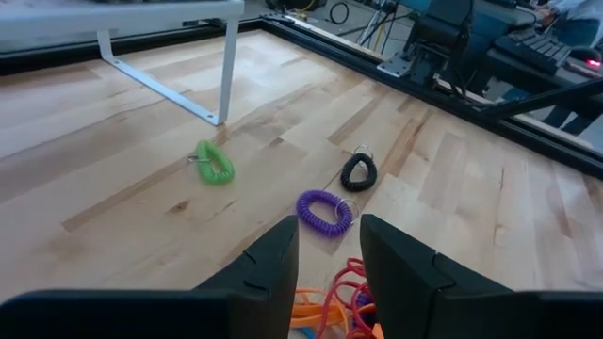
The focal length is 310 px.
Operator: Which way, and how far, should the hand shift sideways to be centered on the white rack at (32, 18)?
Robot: Left: 15.4cm
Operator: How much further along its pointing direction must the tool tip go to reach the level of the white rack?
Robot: Roughly 8.2cm
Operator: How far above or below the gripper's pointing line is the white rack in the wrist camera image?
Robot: Up: 7.8cm
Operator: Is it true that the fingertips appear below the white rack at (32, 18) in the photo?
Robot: Yes
